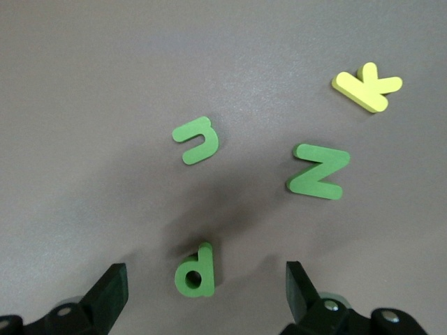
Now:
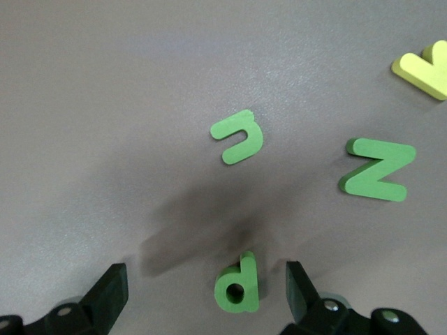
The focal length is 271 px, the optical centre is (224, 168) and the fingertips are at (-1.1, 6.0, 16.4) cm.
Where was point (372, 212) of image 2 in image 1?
[314, 209]
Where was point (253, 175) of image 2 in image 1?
[211, 174]
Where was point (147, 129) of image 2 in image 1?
[117, 131]
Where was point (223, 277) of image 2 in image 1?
[183, 265]
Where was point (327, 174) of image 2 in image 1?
[275, 175]
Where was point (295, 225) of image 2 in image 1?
[247, 219]
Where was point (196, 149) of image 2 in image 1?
[161, 150]
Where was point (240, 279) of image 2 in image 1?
[198, 267]
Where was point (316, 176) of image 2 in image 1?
[266, 177]
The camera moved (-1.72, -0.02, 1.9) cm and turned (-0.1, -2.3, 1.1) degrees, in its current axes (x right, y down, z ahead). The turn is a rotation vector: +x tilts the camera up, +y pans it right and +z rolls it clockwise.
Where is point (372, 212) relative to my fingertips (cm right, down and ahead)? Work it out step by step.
In image 1: (314, 209)
Lens distortion: small
Without the rotation = (314, 209) rotated by (0.1, 2.3, -1.1) degrees = (327, 207)
Parallax in x = 327 − 372 = -45 px
Pixels from centre = 327 − 224 = 103 px
Depth = (focal length × move right − pixels from centre × move ahead) ÷ parallax = (271 × (-1.72) − 103 × 1.9) ÷ (-45) = (-466.12 − 195.7) ÷ (-45) = -661.82 ÷ (-45) = 14.7 cm
Right of the camera = (x − centre x) × depth ÷ focal length = (372 − 224) × 14.7 ÷ 271 = 8.0 cm
Down from the camera = (y − centre y) × depth ÷ focal length = (212 − 168) × 14.7 ÷ 271 = 2.4 cm
From the fingertips = (right, down, depth) − fingertips = (8.0, 2.4, 14.7) − (-1.1, 6.0, 16.4) = (9.1, -3.6, -1.7) cm
Is that point where the fingertips would close? no
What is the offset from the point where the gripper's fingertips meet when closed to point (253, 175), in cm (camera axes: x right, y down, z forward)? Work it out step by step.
In image 1: (211, 174)
Lens distortion: small
Without the rotation = (211, 174) rotated by (0.1, 2.3, -1.1) degrees = (222, 174)
Parallax in x = 222 − 253 = -31 px
Pixels from centre = 222 − 224 = -2 px
Depth = (focal length × move right − pixels from centre × move ahead) ÷ parallax = (271 × (-1.72) − (-2) × 1.9) ÷ (-31) = (-466.12 − (-3.8)) ÷ (-31) = -462.32 ÷ (-31) = 14.9 cm
Right of the camera = (x − centre x) × depth ÷ focal length = (253 − 224) × 14.9 ÷ 271 = 1.6 cm
Down from the camera = (y − centre y) × depth ÷ focal length = (175 − 168) × 14.9 ÷ 271 = 0.4 cm
From the fingertips = (right, down, depth) − fingertips = (1.6, 0.4, 14.9) − (-1.1, 6.0, 16.4) = (2.7, -5.6, -1.5) cm
Is that point where the fingertips would close? no
